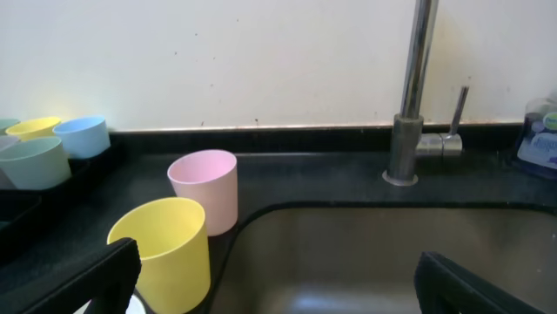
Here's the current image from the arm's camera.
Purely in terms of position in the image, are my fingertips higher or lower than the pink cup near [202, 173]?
Lower
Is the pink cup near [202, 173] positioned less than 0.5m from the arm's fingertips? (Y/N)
Y
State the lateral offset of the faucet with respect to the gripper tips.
Right: 0.174m
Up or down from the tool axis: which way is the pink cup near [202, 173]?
Down
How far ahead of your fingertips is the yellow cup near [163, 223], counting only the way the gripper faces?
0.138m
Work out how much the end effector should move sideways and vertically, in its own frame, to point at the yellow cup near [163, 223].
Left: 0.112m; down: 0.106m
